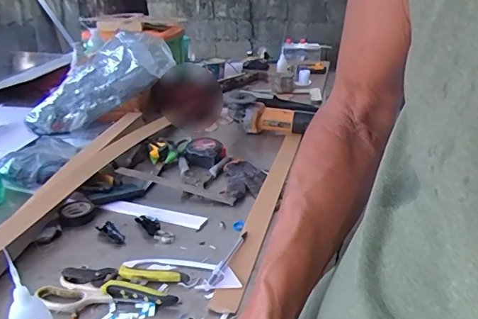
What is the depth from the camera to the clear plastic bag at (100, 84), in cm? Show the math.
Edge pixels: (35, 133), (162, 39)
True size across the line of sight: about 39.5 cm
Apparent size = sqrt((162 - 35)^2 + (133 - 39)^2) = 158 px
Focal length: about 430 px
Depth = focal length * true size / apparent size = 430 * 39.5 / 158 = 107.5 cm
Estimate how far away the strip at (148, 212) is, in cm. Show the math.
Edge pixels: (103, 205), (204, 224)
True size across the line of sight: about 18.2 cm
Apparent size = sqrt((204 - 103)^2 + (224 - 205)^2) = 103 px
Depth = focal length * true size / apparent size = 430 * 18.2 / 103 = 76.0 cm
